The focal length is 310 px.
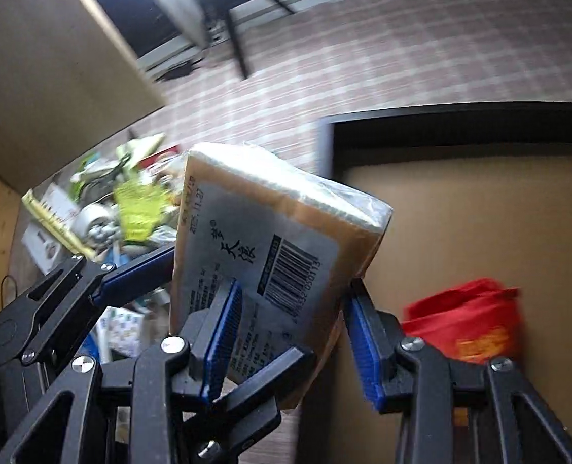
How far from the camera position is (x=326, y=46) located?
351mm

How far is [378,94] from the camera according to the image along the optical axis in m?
0.302

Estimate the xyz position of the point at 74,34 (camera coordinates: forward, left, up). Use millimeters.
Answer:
(305, 314, 278)

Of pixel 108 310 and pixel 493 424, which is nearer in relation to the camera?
pixel 493 424

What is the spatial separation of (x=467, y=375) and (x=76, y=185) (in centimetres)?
53.6

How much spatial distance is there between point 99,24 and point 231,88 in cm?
22.7

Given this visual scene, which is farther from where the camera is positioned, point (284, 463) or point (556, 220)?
point (284, 463)

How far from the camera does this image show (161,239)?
0.990ft

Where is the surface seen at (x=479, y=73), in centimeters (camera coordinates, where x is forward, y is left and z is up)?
(26.2, -21.7, 17.1)

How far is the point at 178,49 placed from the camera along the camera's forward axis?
0.466 metres

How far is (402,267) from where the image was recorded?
0.244 m

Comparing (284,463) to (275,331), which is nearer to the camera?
(275,331)

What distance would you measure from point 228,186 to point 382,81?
27.7cm

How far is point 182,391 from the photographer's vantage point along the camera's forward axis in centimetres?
6.7

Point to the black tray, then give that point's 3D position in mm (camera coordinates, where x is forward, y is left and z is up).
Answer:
(483,120), at (219, -173, 94)

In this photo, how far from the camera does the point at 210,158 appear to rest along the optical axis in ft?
0.363

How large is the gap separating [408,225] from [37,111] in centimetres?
63.0

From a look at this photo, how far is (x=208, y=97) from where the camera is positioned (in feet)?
1.323
